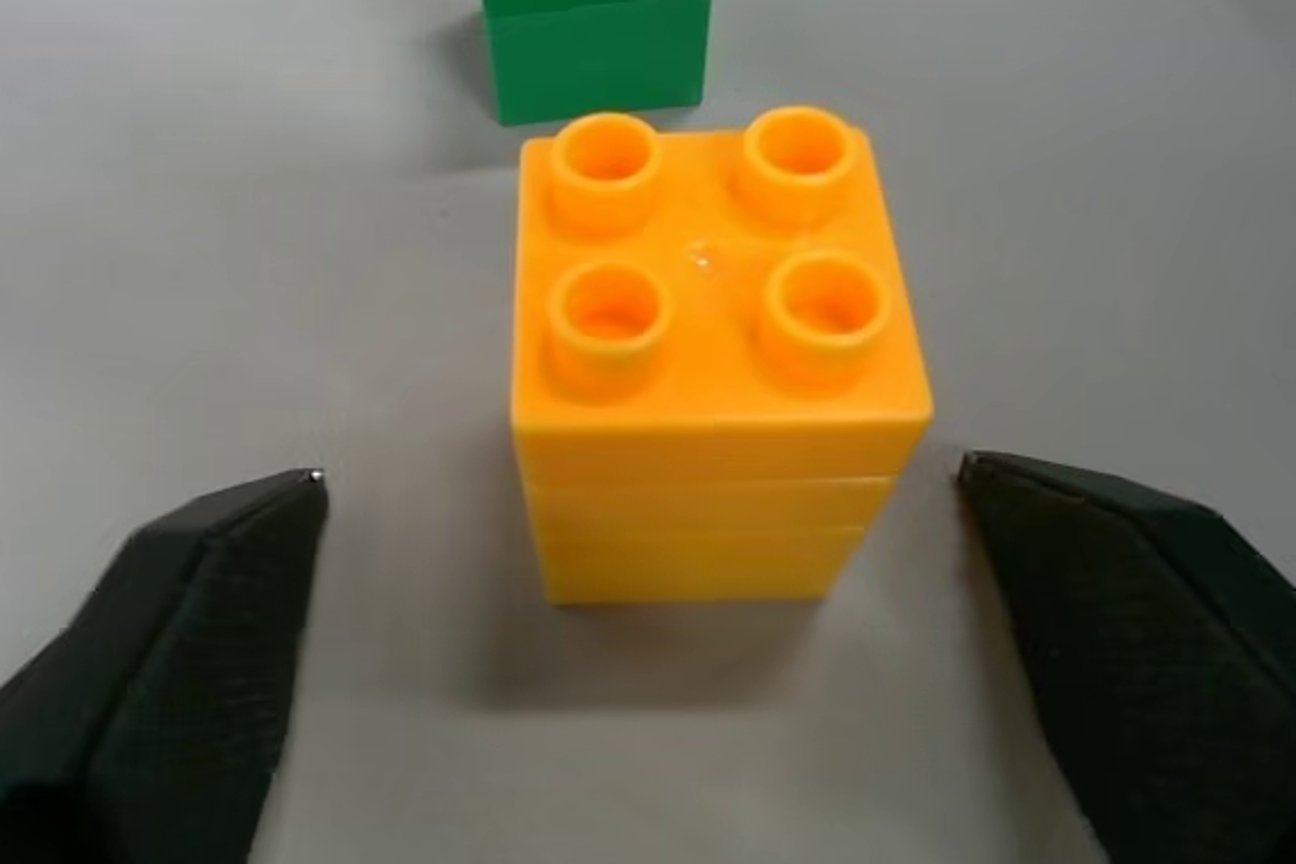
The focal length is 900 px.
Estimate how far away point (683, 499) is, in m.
0.074
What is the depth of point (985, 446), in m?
0.101
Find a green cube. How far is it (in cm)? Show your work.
Location: (594, 5)
Edges: (485, 12), (710, 12)
Size in the image = 710 - 485 = 225 px
Physical size: about 2.9 cm
Depth = focal length * physical size / size in the image = 900 * 2.9 / 225 = 11.6 cm
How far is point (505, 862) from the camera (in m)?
0.081
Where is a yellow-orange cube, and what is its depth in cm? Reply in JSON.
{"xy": [710, 353], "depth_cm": 6.8}
